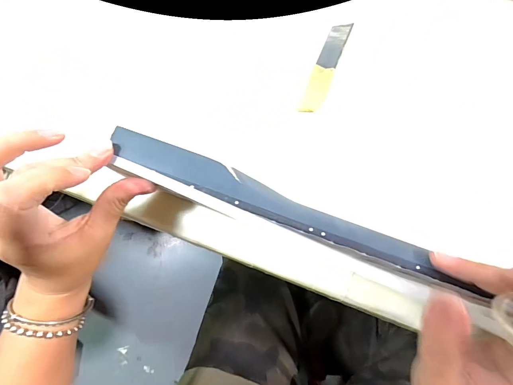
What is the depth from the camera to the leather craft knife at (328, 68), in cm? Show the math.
Edges: (342, 24), (308, 112)
Real size parallel to the image plane ≈ 8.4 cm
Size in the image = sqrt((342 - 308)^2 + (112 - 24)^2) = 94 px
Focal length ≈ 300 px
Depth = focal length * real size / size in the image = 300 * 8.4 / 94 = 26.8 cm
